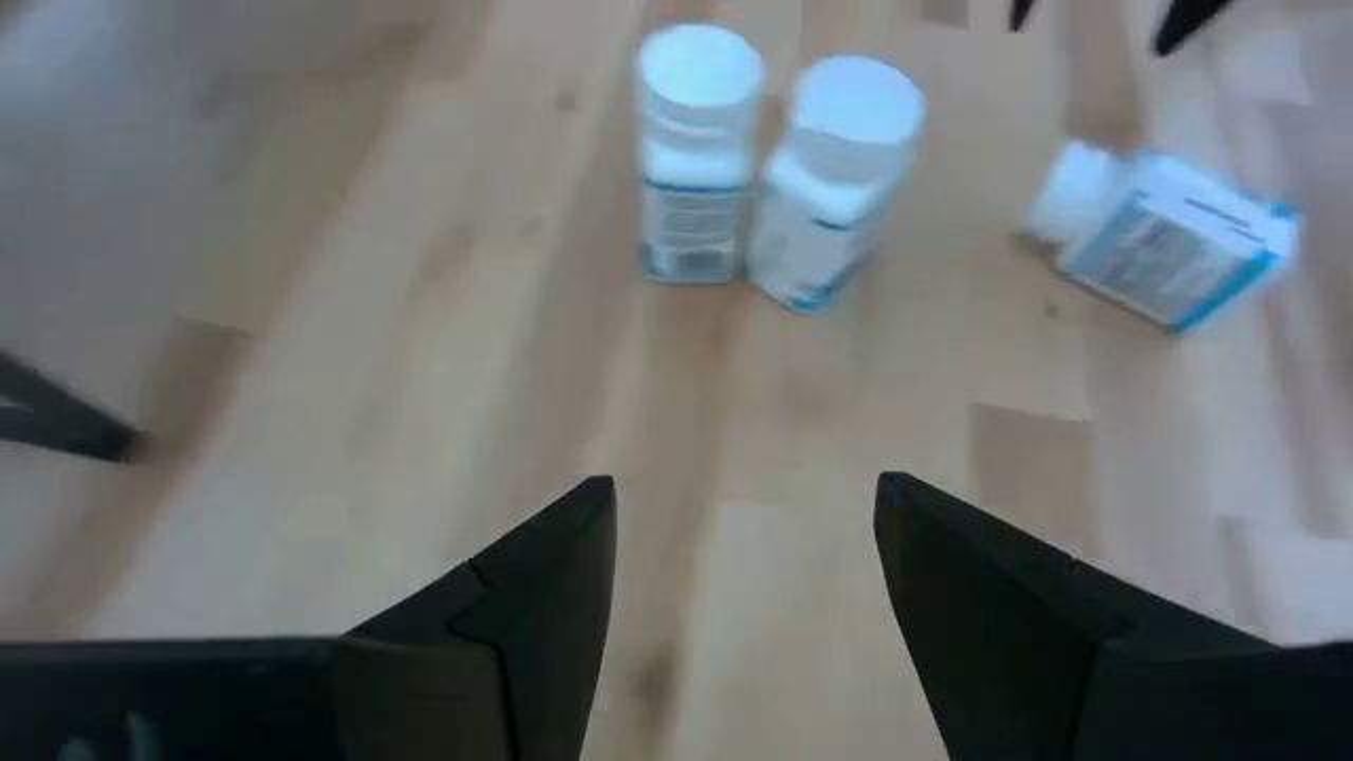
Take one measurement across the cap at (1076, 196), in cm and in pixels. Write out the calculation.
Real span ≈ 2.4 cm
Endpoints: (1045, 180), (1102, 209)
Span in the image = sqrt((1102 - 1045)^2 + (209 - 180)^2) = 64 px
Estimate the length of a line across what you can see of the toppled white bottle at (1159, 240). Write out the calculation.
Real span ≈ 5.5 cm
Endpoints: (1131, 306), (1190, 168)
Span in the image = sqrt((1190 - 1131)^2 + (306 - 168)^2) = 150 px
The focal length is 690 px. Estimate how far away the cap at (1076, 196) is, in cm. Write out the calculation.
Distance from the camera = focal length * real span / span in the image = 690 * 2.4 / 64 = 25.9 cm
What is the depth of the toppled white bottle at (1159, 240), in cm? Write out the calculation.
Distance from the camera = focal length * real span / span in the image = 690 * 5.5 / 150 = 25.3 cm
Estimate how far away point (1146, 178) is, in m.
0.247
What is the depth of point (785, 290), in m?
0.261
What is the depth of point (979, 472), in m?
0.243
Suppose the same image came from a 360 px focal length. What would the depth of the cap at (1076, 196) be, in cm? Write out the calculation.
Distance from the camera = focal length * real span / span in the image = 360 * 2.4 / 64 = 13.5 cm
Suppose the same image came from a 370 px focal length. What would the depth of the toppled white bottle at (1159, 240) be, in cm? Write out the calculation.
Distance from the camera = focal length * real span / span in the image = 370 * 5.5 / 150 = 13.6 cm
